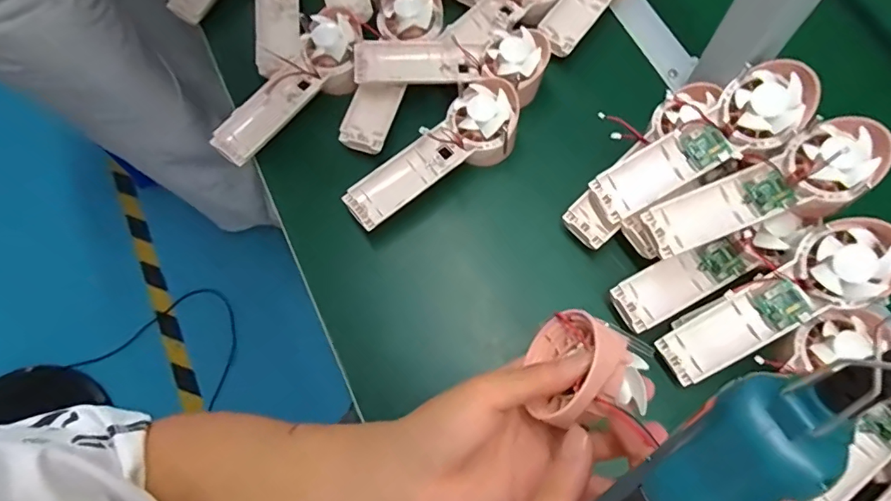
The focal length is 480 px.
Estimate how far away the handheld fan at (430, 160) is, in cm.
42.6
